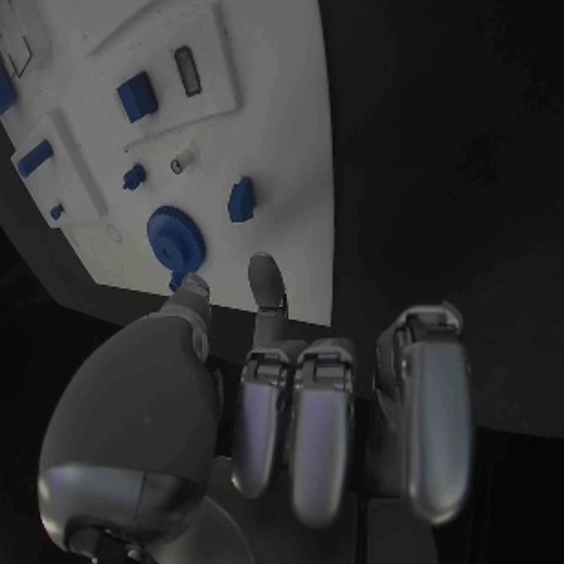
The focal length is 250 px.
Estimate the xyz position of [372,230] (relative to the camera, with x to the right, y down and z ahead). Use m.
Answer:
(0.064, -0.029, 0.174)

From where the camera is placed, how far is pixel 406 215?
15.8 cm

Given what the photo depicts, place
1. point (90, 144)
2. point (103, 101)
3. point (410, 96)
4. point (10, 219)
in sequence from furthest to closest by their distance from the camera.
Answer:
point (10, 219) → point (90, 144) → point (103, 101) → point (410, 96)

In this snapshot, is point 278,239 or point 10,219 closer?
point 278,239

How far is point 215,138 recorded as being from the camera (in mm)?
161

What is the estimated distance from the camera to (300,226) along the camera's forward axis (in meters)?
0.186

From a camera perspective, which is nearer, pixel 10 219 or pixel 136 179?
pixel 136 179

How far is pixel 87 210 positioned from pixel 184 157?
0.161 metres

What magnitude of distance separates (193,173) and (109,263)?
23.0 centimetres

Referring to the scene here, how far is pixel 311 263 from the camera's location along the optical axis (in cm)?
20.3

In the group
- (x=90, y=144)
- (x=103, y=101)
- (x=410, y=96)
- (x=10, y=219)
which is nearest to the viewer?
(x=410, y=96)

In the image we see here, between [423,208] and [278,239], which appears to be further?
[278,239]

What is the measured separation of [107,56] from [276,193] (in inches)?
6.01

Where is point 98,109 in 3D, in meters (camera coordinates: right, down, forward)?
(-0.139, -0.118, 0.150)

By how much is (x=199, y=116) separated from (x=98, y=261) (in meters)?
0.297

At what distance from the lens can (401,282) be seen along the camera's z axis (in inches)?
7.46

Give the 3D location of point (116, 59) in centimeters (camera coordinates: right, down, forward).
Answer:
(-10.9, -13.5, 13.1)

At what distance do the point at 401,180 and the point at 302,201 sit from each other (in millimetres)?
66

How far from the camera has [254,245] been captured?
0.211 metres

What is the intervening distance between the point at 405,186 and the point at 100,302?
54.1cm

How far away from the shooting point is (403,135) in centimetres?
13.1

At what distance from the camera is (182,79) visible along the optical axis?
129mm

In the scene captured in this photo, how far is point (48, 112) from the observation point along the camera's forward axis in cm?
15.2
